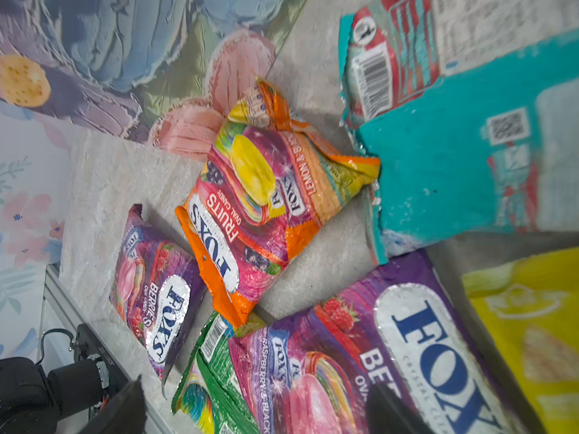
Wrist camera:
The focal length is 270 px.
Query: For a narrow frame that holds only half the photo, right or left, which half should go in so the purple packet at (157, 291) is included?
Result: left
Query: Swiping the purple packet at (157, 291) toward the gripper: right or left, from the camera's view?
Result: right
